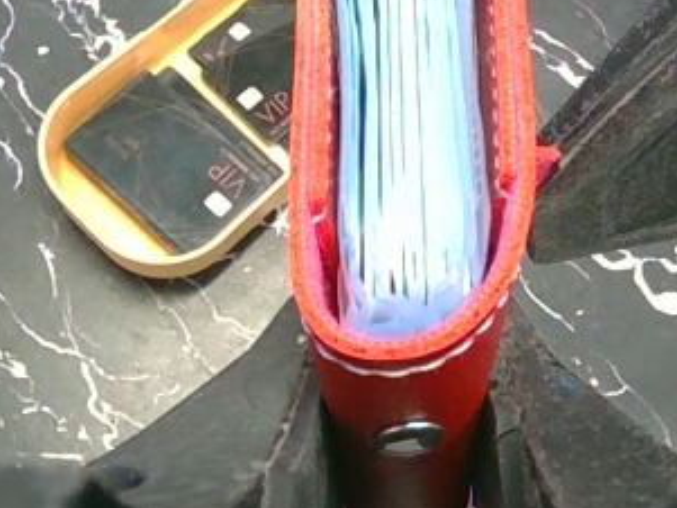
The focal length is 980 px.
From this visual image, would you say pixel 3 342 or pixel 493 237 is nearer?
pixel 493 237

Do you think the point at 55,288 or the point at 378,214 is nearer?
the point at 378,214

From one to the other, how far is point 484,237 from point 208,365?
0.395 metres

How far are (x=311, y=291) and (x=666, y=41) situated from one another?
0.258 feet

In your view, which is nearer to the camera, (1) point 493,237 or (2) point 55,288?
(1) point 493,237

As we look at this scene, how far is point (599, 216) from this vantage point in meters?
0.147

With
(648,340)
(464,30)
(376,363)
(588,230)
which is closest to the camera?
(376,363)

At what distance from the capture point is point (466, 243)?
9.2 centimetres

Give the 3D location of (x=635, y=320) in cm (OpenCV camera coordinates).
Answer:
(15.9, 3.5, 51.0)

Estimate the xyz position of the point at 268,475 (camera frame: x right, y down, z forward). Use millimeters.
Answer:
(-5, 16, 74)

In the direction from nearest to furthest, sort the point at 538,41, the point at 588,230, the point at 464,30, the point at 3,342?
1. the point at 464,30
2. the point at 588,230
3. the point at 3,342
4. the point at 538,41

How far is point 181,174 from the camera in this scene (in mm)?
479

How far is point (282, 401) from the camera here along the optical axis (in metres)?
0.093

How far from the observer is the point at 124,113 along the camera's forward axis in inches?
19.00

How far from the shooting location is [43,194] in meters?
0.488

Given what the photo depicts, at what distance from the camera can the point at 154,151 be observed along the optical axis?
1.575 ft

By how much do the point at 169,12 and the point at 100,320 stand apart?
0.550 ft

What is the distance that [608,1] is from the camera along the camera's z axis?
1.830 ft

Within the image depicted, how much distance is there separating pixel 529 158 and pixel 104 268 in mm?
413

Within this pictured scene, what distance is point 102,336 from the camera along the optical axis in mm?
474

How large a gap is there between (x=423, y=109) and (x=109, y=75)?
1.307 feet

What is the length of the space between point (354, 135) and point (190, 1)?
40.4 centimetres

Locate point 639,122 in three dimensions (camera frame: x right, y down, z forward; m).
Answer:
(0.043, -0.019, 0.135)
